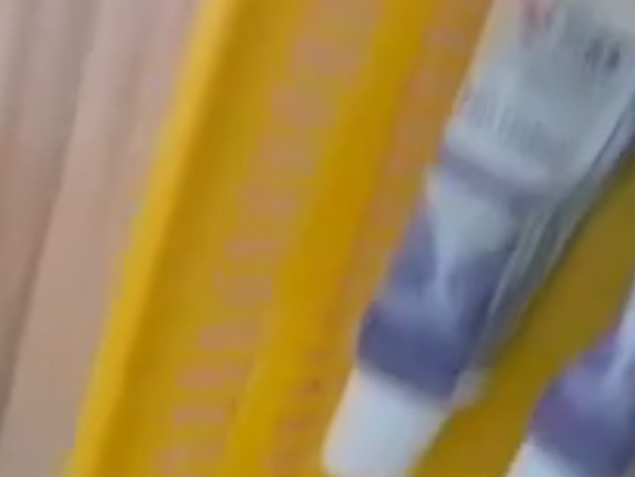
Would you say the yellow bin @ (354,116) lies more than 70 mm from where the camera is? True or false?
True

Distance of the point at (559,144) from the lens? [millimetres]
The point at (559,144) sits about 139 mm away.

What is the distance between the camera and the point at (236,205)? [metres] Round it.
About 0.14 m from the camera.

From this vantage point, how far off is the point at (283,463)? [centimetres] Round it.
The depth is 17 cm.

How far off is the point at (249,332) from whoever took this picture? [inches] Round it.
I'd say 6 in.

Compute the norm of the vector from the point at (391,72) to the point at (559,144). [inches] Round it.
roughly 1 in

